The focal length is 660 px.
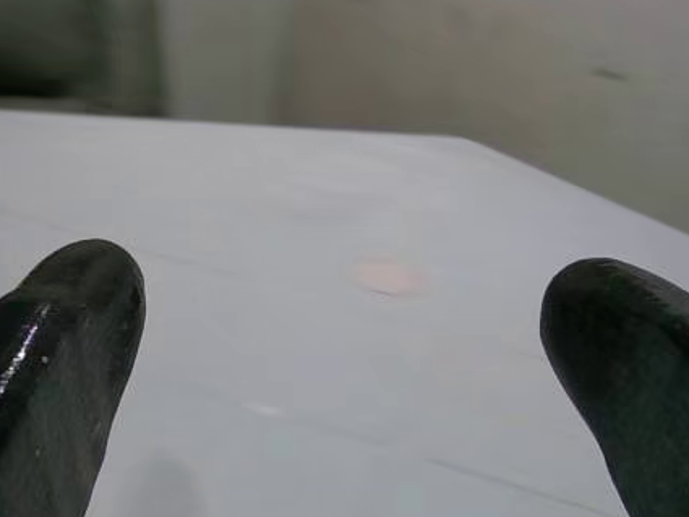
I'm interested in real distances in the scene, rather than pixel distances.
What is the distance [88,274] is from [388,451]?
0.786ft

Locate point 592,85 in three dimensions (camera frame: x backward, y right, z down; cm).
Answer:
(-97.7, 36.1, -25.5)

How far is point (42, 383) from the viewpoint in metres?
0.064

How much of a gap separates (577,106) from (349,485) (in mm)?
861

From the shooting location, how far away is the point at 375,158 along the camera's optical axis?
0.865 meters

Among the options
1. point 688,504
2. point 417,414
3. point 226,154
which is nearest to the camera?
point 688,504

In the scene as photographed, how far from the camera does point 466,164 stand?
0.838 metres

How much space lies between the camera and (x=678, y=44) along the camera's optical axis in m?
0.894

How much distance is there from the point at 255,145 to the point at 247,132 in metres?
0.033

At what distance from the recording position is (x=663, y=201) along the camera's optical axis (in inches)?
36.31

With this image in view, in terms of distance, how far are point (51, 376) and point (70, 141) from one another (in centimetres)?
80.3

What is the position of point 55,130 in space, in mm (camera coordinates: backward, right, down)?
(-815, -368, -164)

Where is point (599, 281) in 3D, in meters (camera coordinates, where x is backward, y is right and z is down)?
(-0.094, 0.035, 0.003)

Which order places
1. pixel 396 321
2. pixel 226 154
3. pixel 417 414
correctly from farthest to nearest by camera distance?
pixel 226 154 > pixel 396 321 > pixel 417 414

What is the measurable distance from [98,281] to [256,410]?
23.7 cm

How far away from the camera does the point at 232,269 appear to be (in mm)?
436

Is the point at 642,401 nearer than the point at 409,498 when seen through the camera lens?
Yes

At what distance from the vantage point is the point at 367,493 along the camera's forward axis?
27.8 centimetres

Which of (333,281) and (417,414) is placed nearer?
(417,414)

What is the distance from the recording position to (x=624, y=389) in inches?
3.35

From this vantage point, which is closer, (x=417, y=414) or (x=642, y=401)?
(x=642, y=401)

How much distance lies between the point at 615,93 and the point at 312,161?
17.77 inches

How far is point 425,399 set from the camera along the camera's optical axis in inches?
13.55
